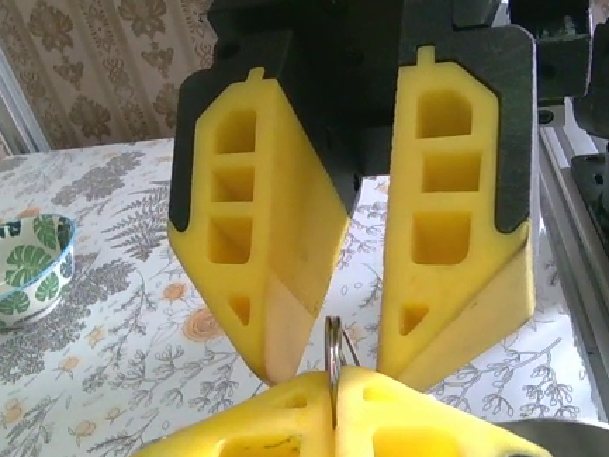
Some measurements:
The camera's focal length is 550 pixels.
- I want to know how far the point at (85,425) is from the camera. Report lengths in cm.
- 36.3 cm
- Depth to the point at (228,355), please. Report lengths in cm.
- 38.6 cm
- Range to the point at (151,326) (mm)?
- 429 mm
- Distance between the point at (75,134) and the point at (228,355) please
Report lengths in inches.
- 23.3 in
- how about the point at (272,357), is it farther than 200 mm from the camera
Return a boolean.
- False
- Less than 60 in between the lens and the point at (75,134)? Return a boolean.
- True
